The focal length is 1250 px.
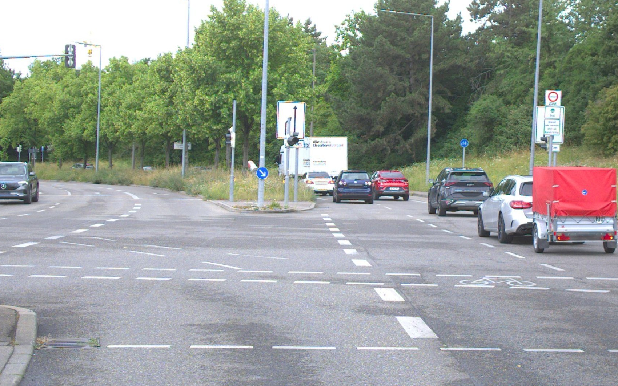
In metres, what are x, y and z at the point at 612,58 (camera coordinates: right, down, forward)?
(18.44, -8.15, 75.59)

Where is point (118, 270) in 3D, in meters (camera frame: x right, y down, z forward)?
(-2.73, 1.11, 17.86)

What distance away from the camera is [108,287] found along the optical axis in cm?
1523

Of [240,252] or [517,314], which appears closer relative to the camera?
[517,314]

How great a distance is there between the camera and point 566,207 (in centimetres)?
2230

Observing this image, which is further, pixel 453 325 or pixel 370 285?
pixel 370 285

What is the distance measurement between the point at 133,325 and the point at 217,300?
2267mm

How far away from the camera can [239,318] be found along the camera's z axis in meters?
12.3

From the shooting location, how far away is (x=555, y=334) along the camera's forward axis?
11467mm

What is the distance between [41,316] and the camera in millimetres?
11140

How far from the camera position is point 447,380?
886cm

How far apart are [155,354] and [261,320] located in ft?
7.40

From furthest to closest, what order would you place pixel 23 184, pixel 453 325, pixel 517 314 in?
pixel 23 184, pixel 517 314, pixel 453 325

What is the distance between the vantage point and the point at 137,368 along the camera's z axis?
9.26 m

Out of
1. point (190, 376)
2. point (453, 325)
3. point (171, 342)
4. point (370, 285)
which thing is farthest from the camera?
point (370, 285)

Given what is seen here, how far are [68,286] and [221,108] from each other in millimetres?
45771

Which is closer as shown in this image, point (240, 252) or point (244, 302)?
point (244, 302)

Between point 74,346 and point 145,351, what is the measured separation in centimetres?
68

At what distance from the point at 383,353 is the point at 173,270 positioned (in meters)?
8.25

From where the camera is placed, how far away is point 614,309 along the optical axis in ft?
44.7

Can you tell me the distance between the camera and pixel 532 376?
9.10m

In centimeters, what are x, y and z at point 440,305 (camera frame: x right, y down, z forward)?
(145, 123, 1374)

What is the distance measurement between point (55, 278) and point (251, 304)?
13.2 ft
